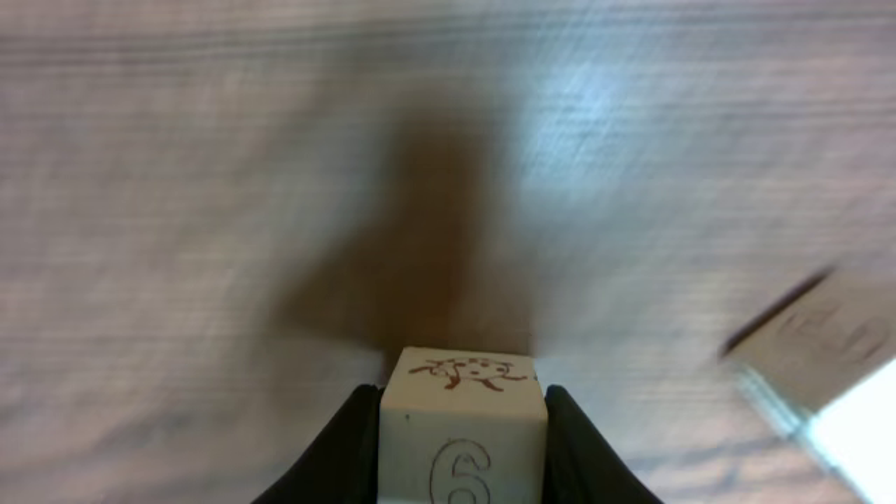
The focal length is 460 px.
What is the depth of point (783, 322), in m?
0.101
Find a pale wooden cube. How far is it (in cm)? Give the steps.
Pixel: (462, 406)
Edge pixels: (380, 425), (546, 425)
Apparent span = 546 - 380 = 166 px
Real span: about 2.9 cm
Depth = focal length * real span / apparent span = 460 * 2.9 / 166 = 8.0 cm
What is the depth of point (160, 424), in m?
0.116
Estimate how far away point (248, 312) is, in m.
0.110
